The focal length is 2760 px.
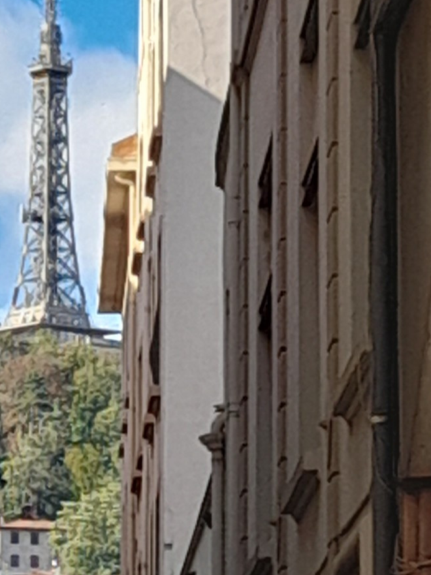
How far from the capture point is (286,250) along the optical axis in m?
16.9

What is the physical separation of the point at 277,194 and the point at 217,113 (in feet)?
57.7

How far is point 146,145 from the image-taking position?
43.1 meters

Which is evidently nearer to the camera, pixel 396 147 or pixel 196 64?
pixel 396 147

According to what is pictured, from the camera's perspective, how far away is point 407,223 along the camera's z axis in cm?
1088

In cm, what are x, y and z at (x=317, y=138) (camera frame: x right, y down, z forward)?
(57, -83, 1555)

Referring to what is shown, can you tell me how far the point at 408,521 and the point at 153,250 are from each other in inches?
1106

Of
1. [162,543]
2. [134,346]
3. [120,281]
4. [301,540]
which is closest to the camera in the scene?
[301,540]

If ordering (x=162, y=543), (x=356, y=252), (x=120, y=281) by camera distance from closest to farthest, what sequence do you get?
(x=356, y=252), (x=162, y=543), (x=120, y=281)

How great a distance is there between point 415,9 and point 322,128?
3792 mm

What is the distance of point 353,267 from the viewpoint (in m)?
13.1

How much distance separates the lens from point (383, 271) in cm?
1109

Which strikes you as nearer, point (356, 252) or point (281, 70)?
point (356, 252)

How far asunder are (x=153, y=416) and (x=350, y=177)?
24025 mm

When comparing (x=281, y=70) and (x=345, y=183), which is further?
(x=281, y=70)

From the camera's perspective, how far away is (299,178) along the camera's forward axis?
16.3 metres

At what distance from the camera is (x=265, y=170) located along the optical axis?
19417mm

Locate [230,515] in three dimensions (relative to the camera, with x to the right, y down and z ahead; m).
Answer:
(0.11, 1.75, 21.18)

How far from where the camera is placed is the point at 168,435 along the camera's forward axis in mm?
33860

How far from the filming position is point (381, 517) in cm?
1118

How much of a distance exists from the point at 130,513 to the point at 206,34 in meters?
15.2

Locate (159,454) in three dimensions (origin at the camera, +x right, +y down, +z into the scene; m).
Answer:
(-0.72, 2.16, 35.63)

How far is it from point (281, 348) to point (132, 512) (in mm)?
31580
